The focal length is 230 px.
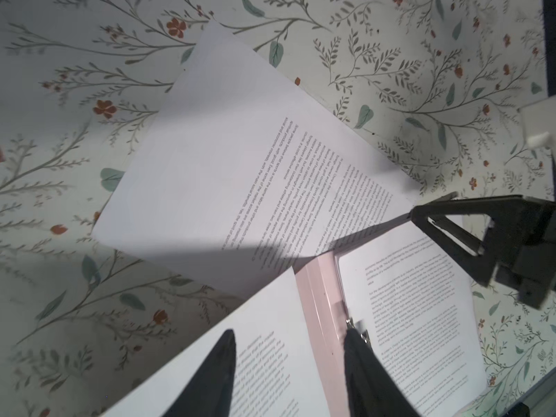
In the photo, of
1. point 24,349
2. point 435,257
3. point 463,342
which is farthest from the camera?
point 463,342

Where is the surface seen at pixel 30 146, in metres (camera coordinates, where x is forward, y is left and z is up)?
(0.187, 0.187, 0.044)

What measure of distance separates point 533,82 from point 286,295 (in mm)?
515

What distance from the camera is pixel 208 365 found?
7.4 cm

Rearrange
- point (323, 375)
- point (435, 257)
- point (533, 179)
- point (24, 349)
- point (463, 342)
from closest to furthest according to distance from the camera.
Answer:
point (24, 349) → point (323, 375) → point (435, 257) → point (463, 342) → point (533, 179)

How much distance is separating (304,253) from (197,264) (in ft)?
0.362

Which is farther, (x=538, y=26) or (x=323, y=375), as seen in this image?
(x=538, y=26)

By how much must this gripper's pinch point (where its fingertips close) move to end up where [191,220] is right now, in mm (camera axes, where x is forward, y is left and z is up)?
(128, 84, 40)

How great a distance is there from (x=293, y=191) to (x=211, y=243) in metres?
0.097

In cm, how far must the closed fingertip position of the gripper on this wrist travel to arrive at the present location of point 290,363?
17.1

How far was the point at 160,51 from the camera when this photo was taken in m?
0.208

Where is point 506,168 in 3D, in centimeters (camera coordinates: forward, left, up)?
(35.5, -36.4, 6.1)

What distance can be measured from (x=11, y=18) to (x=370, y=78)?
31.8 centimetres

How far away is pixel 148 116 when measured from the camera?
0.208 metres

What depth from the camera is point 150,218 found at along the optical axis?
21.3 centimetres

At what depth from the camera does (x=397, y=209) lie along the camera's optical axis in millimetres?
293

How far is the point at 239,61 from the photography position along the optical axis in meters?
0.228

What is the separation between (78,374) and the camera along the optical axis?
0.203 meters

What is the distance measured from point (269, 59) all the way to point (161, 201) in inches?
6.50

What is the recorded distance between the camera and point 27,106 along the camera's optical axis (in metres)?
0.185

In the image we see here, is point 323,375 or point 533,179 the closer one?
point 323,375

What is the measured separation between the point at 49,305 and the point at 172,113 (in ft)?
0.581

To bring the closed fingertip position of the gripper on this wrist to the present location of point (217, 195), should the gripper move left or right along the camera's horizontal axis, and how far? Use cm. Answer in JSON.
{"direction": "left", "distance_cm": 6.1}

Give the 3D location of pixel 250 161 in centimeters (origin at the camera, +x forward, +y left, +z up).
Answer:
(23.5, 2.7, 4.4)

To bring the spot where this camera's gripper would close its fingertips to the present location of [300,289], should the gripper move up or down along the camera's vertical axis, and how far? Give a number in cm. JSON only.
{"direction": "down", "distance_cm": 3.3}

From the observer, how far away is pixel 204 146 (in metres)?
0.222

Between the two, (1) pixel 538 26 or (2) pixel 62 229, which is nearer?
(2) pixel 62 229
